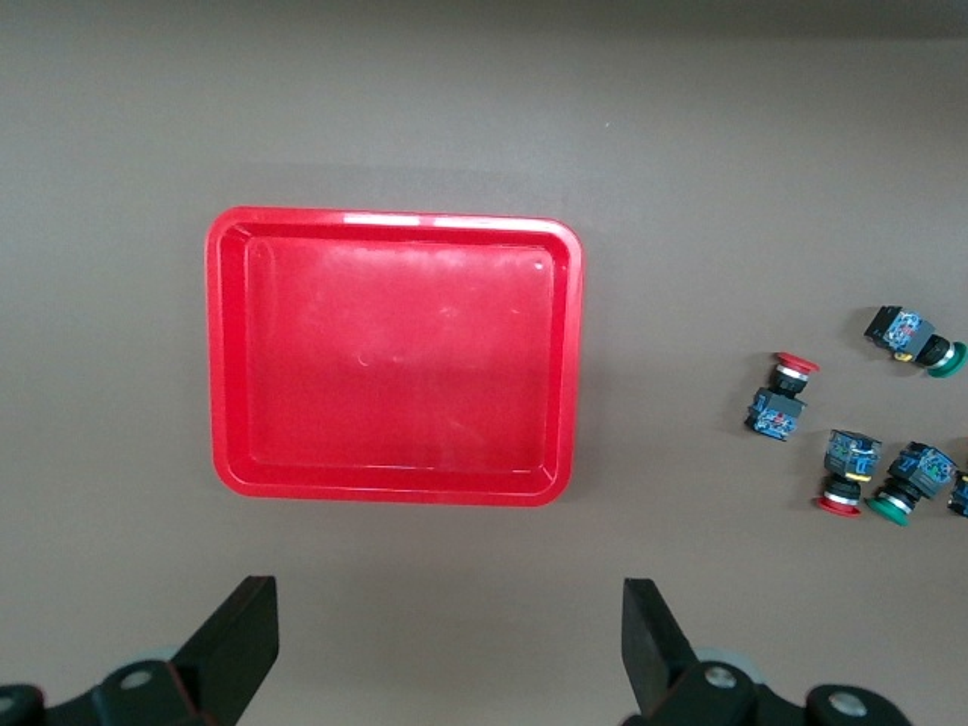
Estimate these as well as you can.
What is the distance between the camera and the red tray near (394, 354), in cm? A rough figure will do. ~55cm
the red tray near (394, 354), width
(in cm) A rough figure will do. ~33cm
